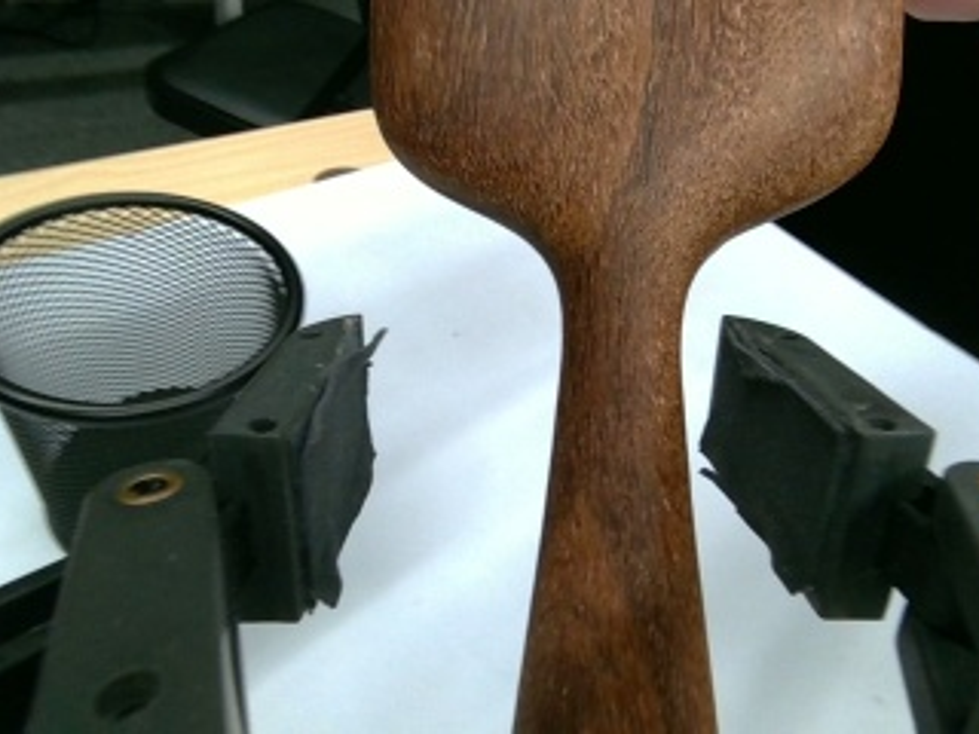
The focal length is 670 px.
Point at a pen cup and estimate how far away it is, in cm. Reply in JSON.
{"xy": [117, 298], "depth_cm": 21.7}
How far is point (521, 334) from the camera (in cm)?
35.2
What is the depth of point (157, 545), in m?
0.062
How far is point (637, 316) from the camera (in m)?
0.095
